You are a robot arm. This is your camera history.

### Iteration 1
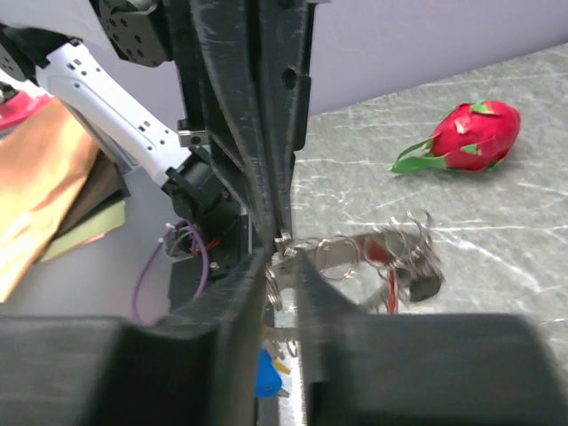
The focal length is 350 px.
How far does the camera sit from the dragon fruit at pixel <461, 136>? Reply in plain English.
Around 18.5 in.

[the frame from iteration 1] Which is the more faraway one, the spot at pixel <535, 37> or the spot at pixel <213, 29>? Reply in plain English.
Probably the spot at pixel <535, 37>.


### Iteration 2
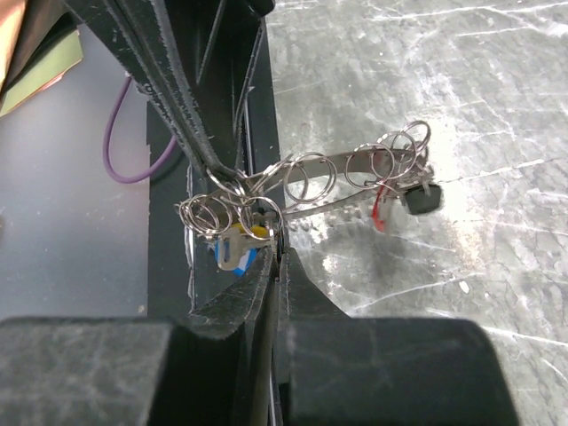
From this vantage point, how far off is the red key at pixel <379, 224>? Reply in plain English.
11.4 in or so.

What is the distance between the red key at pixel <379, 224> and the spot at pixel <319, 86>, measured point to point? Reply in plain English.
It comes to 6.4 in.

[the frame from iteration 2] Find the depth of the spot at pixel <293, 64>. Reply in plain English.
Looks like 15.0 in.

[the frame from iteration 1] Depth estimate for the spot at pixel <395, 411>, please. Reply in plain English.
Somewhere near 1.1 in.

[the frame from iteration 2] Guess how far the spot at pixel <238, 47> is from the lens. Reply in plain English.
Roughly 6.3 in.

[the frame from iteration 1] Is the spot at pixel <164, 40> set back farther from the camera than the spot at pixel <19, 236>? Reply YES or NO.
NO

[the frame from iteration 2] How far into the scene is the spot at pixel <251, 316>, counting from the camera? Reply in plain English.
3.1 in, roughly.

